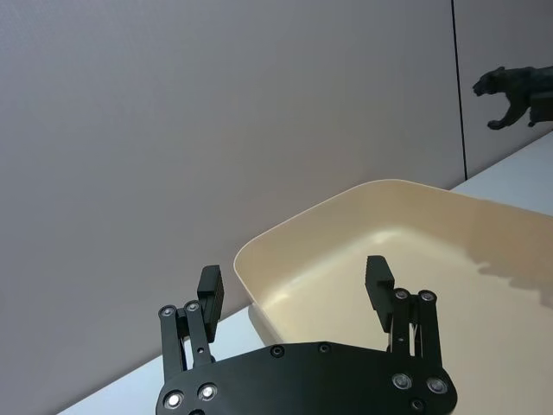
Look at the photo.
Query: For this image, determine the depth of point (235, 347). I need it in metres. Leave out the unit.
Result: 0.377
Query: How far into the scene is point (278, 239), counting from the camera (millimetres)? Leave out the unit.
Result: 418
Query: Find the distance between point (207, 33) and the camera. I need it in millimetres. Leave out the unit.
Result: 331
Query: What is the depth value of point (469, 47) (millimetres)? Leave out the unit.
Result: 497
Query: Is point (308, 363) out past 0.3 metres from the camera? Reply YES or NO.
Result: NO
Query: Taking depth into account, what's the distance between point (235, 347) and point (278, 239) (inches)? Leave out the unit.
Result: 5.2
